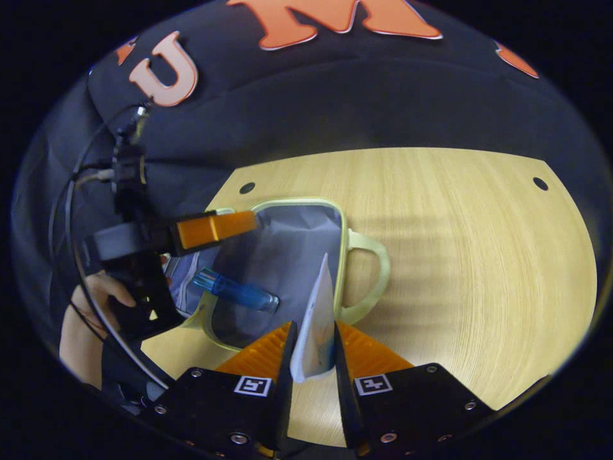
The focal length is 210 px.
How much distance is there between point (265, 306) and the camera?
1.034 feet

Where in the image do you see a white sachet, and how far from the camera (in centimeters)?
[317,319], 11.1 centimeters

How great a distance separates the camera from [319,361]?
0.09 m

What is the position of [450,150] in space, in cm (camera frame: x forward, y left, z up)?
(43.9, -41.0, 26.3)

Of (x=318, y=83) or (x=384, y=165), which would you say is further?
(x=384, y=165)

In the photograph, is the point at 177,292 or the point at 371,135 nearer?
the point at 177,292

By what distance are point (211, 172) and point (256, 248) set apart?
1.666 ft

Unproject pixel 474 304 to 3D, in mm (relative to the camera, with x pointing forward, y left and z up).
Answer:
(220, -265, -130)

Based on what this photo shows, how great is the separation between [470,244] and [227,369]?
399mm

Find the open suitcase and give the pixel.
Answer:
[340,236]

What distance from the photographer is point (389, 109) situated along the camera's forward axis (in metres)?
0.38

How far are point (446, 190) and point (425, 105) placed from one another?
0.23 meters

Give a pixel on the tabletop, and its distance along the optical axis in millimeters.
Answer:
[474,255], 268 millimeters

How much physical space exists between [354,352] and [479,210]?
41.6cm

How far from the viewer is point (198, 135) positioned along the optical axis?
0.53 meters

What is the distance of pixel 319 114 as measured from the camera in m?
0.44

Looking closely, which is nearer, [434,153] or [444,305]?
[444,305]

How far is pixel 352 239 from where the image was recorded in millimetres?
320

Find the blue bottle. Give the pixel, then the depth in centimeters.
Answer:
[237, 292], 30.5 centimeters

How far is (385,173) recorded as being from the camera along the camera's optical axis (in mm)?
467

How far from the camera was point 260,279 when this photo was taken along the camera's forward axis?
376 millimetres
